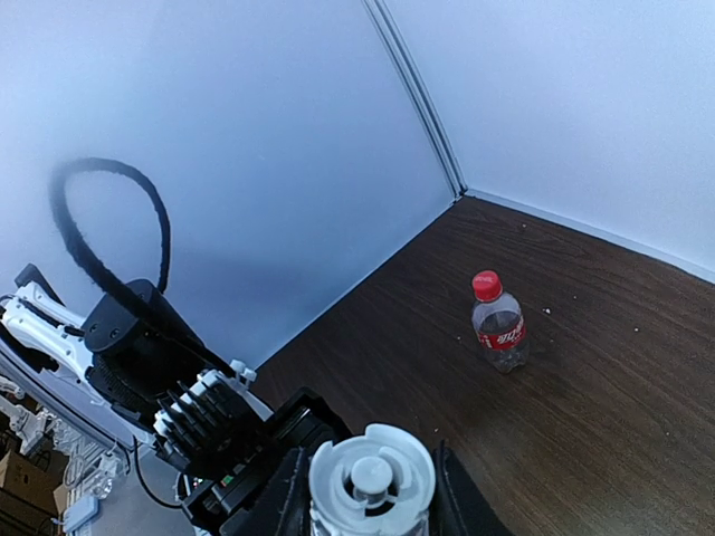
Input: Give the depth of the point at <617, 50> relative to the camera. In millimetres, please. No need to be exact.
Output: 348mm
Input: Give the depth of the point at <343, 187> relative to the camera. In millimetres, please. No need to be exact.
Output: 749mm
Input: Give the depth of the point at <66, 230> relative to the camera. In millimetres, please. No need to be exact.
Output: 510mm
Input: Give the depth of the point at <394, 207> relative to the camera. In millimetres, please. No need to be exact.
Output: 827mm
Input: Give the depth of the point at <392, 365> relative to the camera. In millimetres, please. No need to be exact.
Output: 579mm
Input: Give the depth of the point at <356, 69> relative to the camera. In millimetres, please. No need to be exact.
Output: 678mm
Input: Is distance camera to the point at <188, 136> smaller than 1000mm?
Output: Yes
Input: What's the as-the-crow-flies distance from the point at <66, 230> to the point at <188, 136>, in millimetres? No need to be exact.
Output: 271mm
